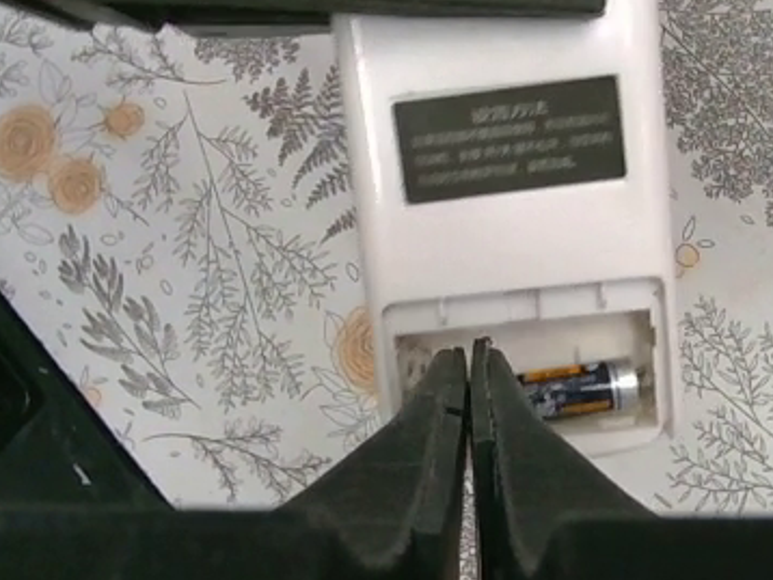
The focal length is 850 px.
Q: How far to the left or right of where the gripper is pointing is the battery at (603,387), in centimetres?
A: right 2.3
